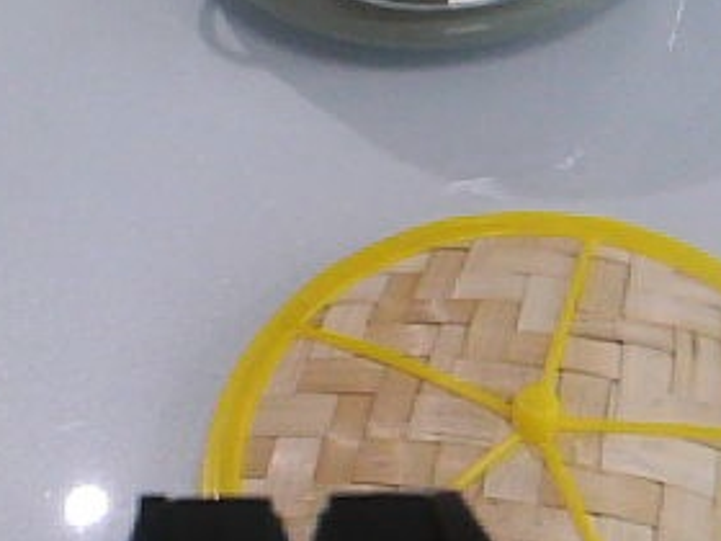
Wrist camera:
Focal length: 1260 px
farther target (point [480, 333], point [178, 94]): point [178, 94]
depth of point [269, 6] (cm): 57.0
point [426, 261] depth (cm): 47.6
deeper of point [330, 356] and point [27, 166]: point [27, 166]
